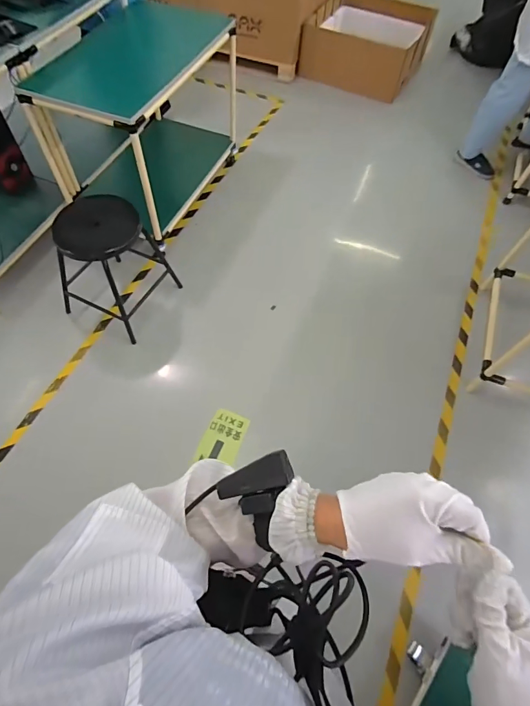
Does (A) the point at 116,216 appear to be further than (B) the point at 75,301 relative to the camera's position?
No

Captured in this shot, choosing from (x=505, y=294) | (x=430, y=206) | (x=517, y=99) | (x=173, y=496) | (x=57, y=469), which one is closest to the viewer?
(x=173, y=496)

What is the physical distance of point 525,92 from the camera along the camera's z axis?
6.114ft

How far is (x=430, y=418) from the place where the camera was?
1.520 metres

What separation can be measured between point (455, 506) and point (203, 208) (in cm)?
211.0

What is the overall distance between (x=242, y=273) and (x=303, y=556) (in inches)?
73.62

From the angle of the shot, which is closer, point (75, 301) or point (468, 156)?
point (75, 301)

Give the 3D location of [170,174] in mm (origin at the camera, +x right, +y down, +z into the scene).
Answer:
(-508, -959, 2092)

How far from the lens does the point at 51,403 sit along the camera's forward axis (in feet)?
4.992

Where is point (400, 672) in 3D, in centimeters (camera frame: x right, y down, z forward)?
(37.6, 89.4, 113.0)

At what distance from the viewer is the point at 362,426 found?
1.560 meters

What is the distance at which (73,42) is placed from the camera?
5.429 feet

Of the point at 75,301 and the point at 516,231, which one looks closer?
the point at 75,301

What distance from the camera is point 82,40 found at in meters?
1.702

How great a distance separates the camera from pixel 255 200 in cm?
236.7

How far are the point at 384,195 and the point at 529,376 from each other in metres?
1.452

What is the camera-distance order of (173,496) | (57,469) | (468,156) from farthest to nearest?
1. (468,156)
2. (57,469)
3. (173,496)

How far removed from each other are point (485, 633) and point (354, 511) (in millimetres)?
122

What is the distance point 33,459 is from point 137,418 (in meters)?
0.408

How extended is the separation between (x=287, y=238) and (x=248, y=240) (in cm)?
25.6

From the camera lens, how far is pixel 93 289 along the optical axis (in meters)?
1.750

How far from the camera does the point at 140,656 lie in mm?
208

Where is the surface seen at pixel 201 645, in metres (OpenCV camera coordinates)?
(-0.043, 0.194, 0.261)
